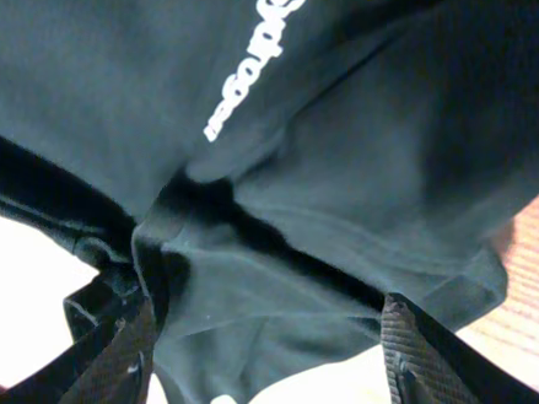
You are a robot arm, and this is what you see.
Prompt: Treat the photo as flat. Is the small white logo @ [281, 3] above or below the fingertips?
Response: Above.

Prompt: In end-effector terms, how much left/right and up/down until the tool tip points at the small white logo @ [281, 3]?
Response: Right: 0.2 inches, up: 2.8 inches.

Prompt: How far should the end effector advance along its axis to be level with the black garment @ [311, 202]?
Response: Approximately 2.9 inches.

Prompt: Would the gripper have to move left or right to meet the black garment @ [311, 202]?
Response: Right.

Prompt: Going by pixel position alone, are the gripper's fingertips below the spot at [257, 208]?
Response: Yes.

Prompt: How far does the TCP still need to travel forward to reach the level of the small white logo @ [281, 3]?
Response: Approximately 3.0 inches.

